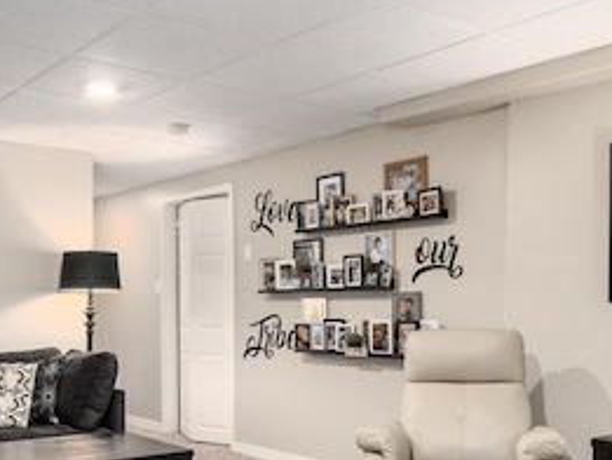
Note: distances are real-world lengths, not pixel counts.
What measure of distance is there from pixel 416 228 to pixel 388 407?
1109 millimetres

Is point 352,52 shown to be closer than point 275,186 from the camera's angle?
Yes

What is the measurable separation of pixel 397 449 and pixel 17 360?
2.78 meters

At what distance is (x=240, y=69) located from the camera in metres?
3.93

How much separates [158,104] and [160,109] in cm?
10

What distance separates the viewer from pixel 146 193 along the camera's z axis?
721cm

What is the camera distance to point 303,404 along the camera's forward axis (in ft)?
17.9

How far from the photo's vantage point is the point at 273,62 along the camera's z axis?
3.84 metres

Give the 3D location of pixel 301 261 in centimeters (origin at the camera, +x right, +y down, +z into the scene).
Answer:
(-4, 23, 548)

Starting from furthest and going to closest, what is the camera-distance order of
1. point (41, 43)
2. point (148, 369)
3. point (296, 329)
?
point (148, 369), point (296, 329), point (41, 43)

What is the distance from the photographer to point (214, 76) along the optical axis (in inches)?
159

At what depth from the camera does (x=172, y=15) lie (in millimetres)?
3221

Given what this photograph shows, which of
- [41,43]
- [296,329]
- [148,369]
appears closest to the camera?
[41,43]

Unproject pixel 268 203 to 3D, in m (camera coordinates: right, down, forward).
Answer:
(-0.29, -0.19, 5.88)

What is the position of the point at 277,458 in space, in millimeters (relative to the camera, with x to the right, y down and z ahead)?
(-206, 1656, 5591)

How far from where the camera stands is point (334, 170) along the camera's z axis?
5.38m

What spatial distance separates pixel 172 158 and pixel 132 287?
1728 mm

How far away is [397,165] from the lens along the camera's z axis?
4.98m

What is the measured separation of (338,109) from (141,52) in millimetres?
1433

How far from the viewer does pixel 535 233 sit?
4200mm

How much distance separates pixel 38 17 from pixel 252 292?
3.14m

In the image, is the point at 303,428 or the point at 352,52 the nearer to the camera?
the point at 352,52
